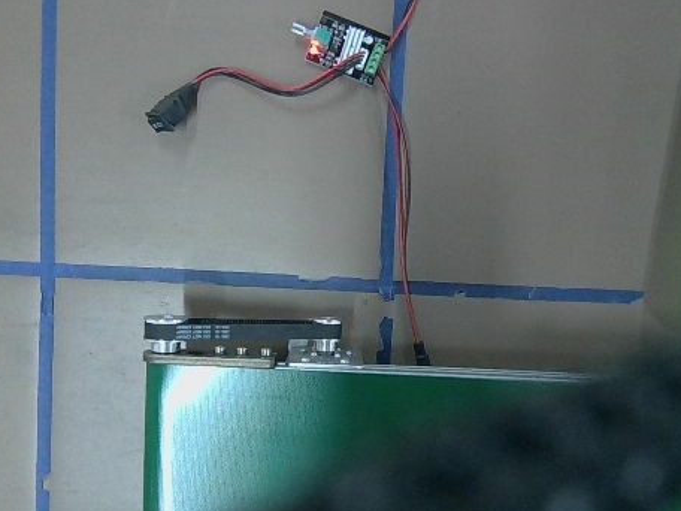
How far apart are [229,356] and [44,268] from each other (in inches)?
6.33

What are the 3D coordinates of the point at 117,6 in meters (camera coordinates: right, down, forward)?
(-0.153, -0.170, 0.482)

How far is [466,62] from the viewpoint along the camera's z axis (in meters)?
0.487

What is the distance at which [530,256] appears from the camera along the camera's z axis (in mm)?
493

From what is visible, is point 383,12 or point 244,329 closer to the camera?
point 244,329

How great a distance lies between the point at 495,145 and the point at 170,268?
0.800 ft

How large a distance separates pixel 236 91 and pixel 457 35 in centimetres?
15.8

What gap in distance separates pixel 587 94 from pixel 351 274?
208mm

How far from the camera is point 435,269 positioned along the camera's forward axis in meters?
0.492

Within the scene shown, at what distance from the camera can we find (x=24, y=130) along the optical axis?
0.485 metres

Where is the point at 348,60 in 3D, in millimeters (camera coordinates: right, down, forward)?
(6, -132, 476)

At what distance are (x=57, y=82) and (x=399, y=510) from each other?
0.444m

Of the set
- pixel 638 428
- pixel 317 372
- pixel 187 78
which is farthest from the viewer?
pixel 187 78

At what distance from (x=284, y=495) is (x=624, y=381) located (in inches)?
12.41

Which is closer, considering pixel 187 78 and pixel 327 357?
pixel 327 357

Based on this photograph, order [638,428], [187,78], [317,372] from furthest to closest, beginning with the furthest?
[187,78] → [317,372] → [638,428]

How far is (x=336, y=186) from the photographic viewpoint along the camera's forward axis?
489mm

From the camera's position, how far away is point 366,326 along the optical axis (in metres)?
0.493

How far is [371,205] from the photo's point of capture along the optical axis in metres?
0.490

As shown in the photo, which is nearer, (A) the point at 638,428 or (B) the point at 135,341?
(A) the point at 638,428

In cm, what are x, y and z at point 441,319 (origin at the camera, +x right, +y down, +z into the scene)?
(7.2, 4.6, 49.4)

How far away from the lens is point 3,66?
1.583 ft

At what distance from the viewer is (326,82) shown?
0.485 meters
